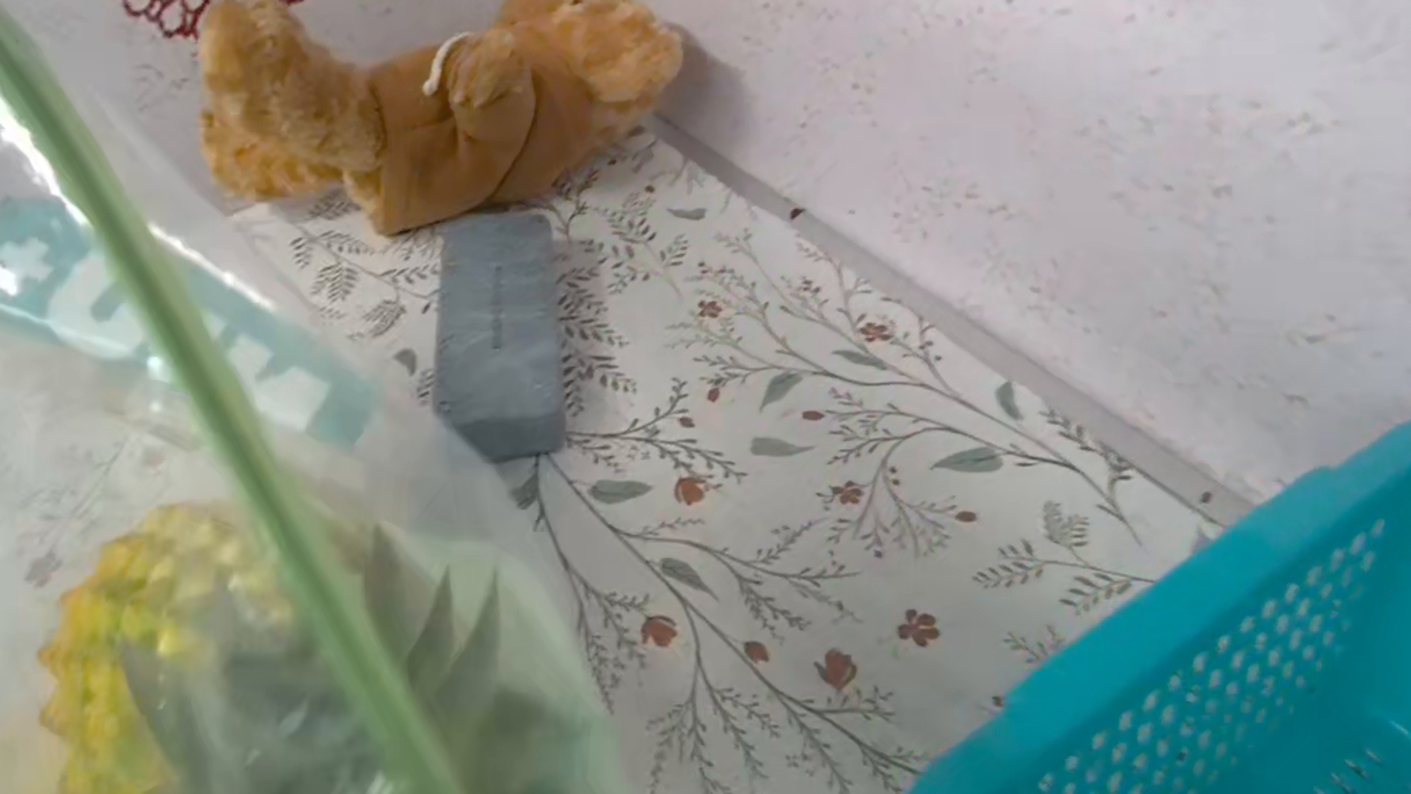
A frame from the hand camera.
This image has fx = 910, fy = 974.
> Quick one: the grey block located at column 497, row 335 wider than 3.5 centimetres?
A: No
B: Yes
B
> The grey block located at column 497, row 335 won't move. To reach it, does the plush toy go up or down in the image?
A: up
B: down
B
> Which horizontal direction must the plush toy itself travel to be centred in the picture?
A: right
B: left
A
